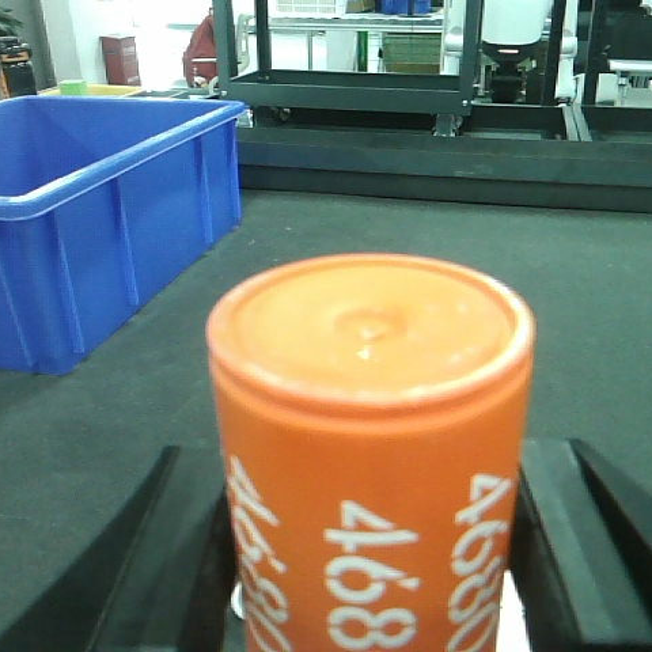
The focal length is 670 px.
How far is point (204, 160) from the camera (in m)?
0.836
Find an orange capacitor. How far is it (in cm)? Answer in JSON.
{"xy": [371, 408], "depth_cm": 7.4}
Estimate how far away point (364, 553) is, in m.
0.082
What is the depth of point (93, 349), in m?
0.651
